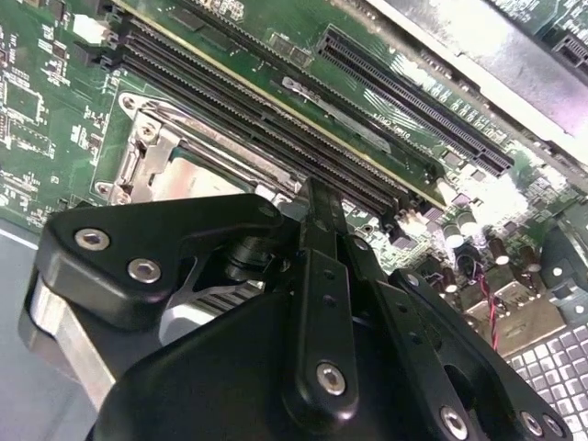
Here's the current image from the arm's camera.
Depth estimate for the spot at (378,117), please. 0.150 meters.
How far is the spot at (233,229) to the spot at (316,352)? 0.045 meters.
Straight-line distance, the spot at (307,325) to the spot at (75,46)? 0.130 meters.
